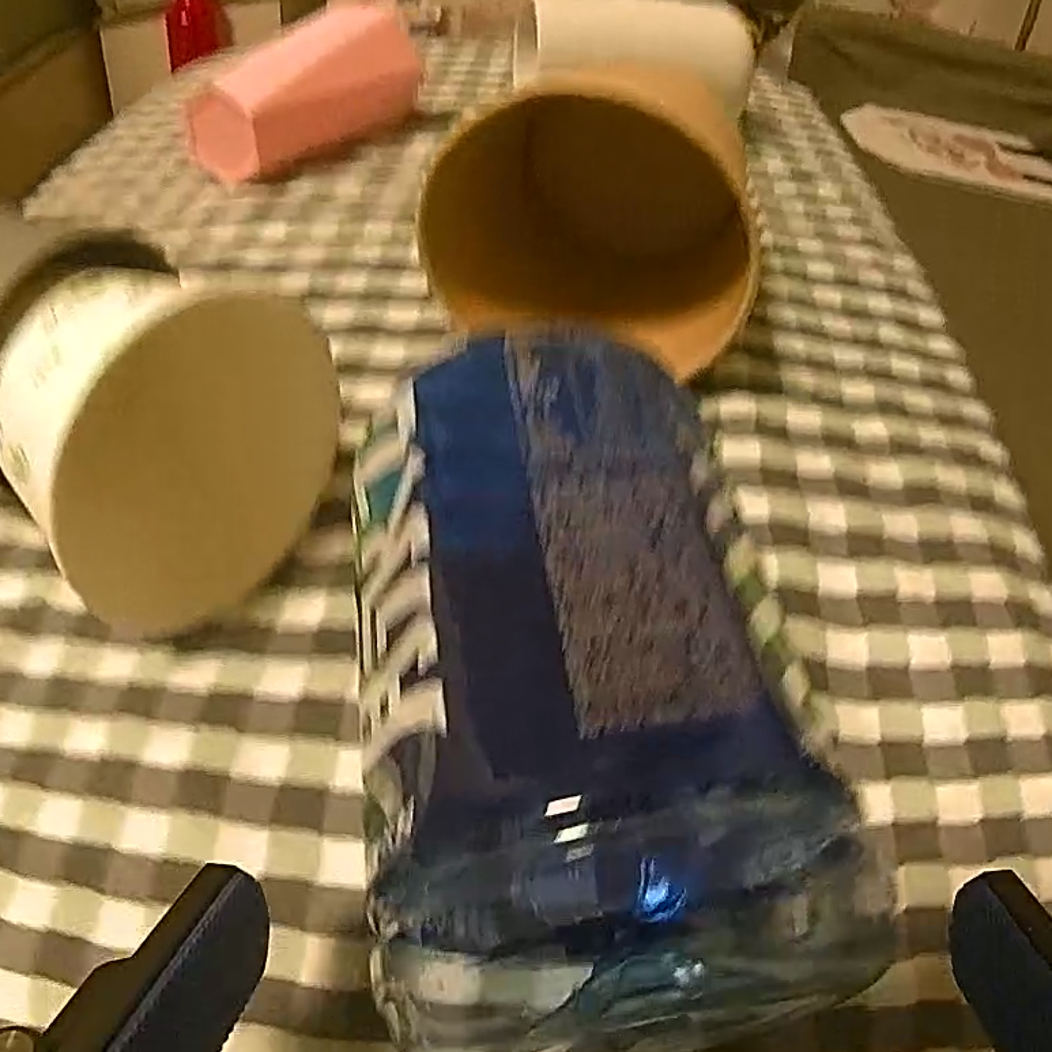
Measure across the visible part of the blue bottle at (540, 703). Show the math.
Real size ≈ 5.4 cm
Opposite edges: (364, 716), (784, 687)
Size in pixels = √((784 − 364)² + (716 − 687)²) = 421 px
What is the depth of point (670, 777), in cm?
9.0
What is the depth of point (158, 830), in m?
0.14
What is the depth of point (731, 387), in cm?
22.9
